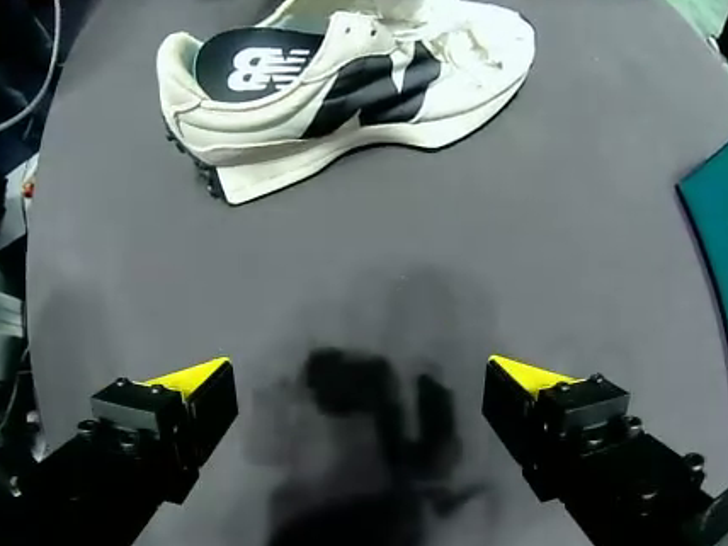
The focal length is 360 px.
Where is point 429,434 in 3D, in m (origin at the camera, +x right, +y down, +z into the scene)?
(0.041, 0.102, 0.208)

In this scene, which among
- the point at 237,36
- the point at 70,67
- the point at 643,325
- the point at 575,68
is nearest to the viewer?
the point at 237,36

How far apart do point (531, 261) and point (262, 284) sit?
18.4 centimetres

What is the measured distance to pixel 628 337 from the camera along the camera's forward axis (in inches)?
8.34

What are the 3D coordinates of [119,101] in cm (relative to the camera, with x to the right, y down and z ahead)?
(-26.3, -17.7, 28.8)

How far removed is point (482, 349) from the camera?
0.719 feet

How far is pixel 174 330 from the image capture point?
0.758 feet

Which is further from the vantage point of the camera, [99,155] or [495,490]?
[99,155]

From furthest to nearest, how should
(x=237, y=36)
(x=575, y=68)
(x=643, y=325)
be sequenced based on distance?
(x=575, y=68)
(x=643, y=325)
(x=237, y=36)

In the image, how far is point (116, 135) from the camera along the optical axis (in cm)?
27.7

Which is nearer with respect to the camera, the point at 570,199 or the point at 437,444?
the point at 437,444

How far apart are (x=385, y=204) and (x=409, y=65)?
3.76 inches

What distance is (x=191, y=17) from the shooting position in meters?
0.314

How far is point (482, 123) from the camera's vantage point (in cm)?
24.4

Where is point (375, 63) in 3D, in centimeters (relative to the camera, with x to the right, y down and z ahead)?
(0.7, -12.0, 18.3)

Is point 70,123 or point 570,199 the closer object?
point 570,199

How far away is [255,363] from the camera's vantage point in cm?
22.4

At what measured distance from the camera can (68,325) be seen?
234 millimetres

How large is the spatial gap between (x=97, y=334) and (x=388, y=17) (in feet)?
1.020

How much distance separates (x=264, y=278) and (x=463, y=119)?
0.588 ft

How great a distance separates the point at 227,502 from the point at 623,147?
42.5 centimetres

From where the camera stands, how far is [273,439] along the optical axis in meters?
0.212

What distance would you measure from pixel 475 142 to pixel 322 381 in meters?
0.204
